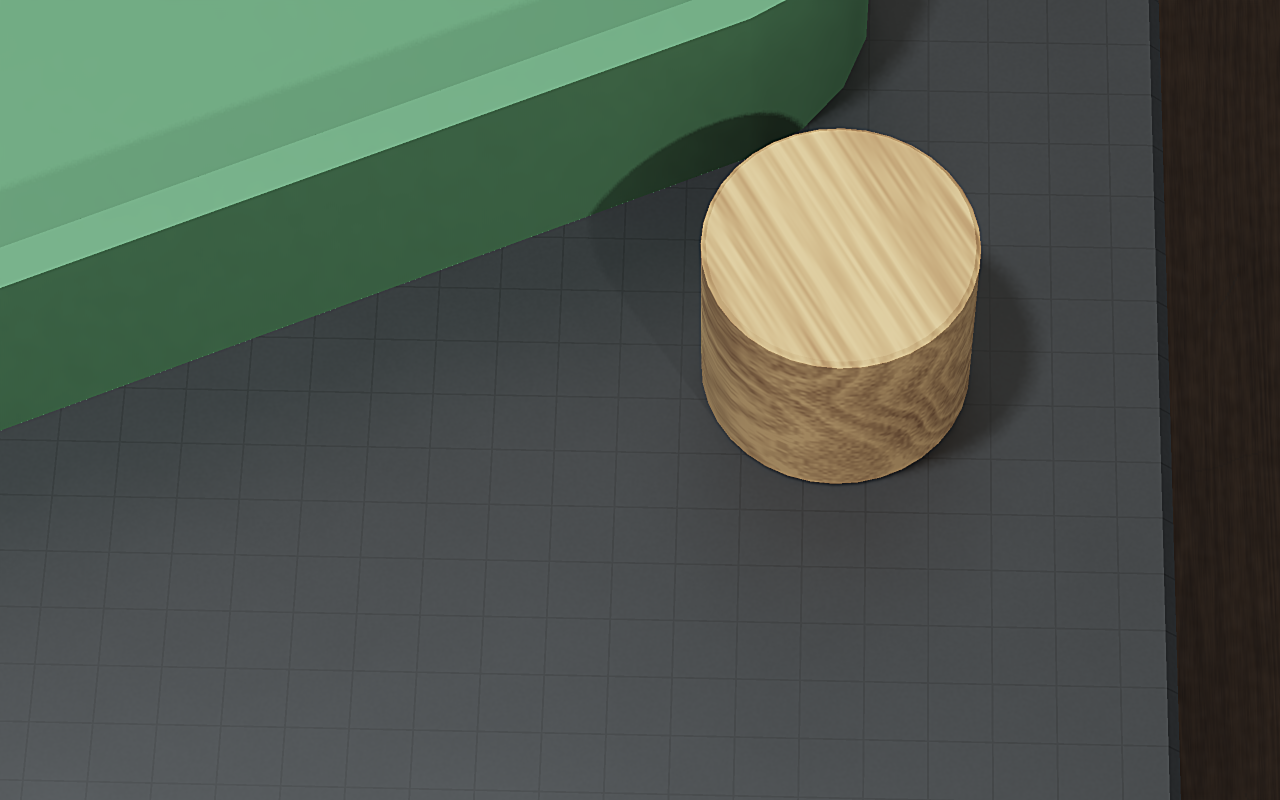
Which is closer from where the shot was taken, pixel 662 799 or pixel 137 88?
pixel 662 799

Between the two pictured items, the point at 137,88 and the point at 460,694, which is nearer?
the point at 460,694

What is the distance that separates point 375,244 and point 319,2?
61 mm

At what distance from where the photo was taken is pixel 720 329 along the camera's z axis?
2.560 ft

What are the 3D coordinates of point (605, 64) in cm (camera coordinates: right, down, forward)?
(-0.6, -5.6, 79.4)

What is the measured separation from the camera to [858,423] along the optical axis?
2.575ft

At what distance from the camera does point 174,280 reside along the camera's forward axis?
793mm

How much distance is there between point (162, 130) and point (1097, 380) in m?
0.170

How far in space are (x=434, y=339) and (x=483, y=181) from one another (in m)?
0.031

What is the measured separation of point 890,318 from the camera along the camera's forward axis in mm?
772

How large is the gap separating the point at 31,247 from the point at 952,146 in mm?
167

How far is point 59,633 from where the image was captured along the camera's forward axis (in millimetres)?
792

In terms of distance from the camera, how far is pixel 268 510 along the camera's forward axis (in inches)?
31.61

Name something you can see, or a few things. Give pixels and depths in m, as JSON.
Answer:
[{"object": "cylinder", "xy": [838, 304], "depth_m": 0.773}]

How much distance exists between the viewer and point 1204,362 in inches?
62.74

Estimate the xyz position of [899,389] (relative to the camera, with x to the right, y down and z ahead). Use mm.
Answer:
(43, -2, 779)

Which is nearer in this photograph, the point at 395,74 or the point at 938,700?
the point at 938,700

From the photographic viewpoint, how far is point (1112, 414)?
810 millimetres
